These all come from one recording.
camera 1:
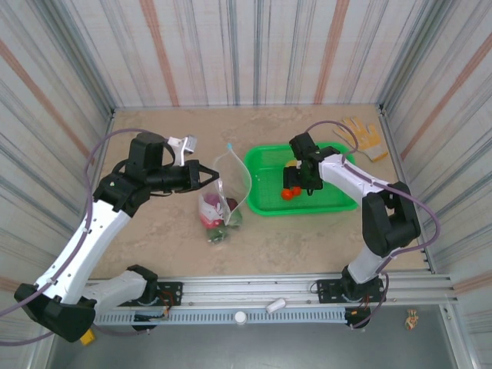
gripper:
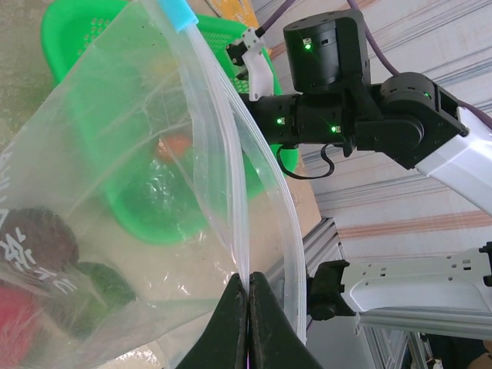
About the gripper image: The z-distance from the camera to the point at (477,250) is 16 in.
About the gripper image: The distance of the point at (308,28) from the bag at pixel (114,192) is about 9 in.
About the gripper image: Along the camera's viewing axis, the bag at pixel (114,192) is 11 in out.
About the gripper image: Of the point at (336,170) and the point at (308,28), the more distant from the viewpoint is the point at (336,170).
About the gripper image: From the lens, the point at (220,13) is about 24 in away.
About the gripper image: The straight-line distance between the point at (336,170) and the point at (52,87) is 26 in.
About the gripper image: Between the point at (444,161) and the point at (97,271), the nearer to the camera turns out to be the point at (444,161).
